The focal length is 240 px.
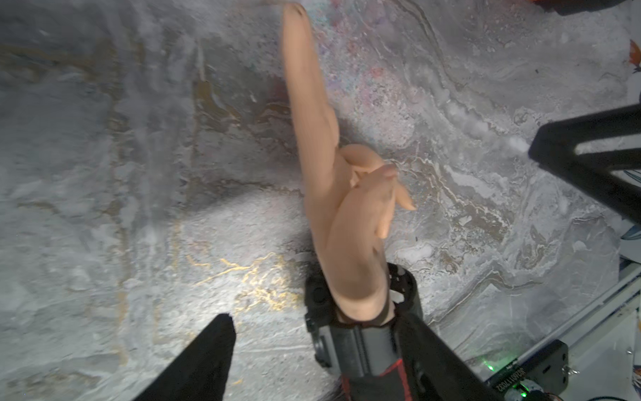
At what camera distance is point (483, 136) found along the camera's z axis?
22.2 cm

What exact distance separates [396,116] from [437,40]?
0.07 metres

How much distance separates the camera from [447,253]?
0.23 meters

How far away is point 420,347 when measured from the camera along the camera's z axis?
0.08 m

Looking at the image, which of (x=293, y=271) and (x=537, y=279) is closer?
(x=293, y=271)

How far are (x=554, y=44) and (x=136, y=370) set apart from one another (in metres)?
0.44

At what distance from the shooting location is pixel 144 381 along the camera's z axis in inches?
6.05

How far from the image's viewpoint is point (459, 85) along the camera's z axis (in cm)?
20.3

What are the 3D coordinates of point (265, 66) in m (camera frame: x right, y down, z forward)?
(-0.035, -0.079, 0.148)

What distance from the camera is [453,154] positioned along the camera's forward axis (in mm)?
213

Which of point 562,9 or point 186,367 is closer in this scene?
point 186,367

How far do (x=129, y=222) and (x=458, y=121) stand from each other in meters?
0.25

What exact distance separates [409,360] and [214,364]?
0.07 meters

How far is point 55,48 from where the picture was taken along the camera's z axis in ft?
0.37

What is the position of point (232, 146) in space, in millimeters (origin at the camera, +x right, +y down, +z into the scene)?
(-56, -32, 149)

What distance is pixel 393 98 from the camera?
0.18m

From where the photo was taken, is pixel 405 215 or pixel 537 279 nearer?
pixel 405 215
